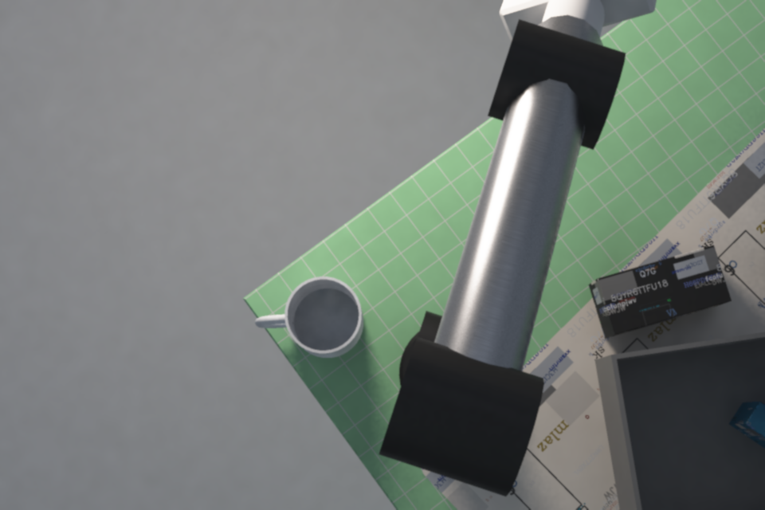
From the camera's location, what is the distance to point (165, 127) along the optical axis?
2614 mm

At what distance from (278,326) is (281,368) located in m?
0.97

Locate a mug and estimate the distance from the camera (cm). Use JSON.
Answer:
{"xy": [320, 317], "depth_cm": 162.9}

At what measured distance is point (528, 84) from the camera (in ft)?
3.99

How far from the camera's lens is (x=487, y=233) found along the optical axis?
3.654 ft

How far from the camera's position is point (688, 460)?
160.8cm

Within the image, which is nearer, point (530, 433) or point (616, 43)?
point (530, 433)

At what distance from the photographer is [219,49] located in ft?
8.63

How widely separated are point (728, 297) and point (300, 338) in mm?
486

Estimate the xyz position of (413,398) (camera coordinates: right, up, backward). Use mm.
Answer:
(22, -103, -1002)

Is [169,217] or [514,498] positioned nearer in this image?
[514,498]

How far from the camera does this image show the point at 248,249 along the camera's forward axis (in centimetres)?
258.6

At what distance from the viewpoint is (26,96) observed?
8.603 feet

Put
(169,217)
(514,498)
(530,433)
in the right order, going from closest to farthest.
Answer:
(530,433), (514,498), (169,217)

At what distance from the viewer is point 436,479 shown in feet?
5.28

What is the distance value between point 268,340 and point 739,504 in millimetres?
1151

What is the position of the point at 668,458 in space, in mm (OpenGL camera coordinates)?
(328, -233, -1608)

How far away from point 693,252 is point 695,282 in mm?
34
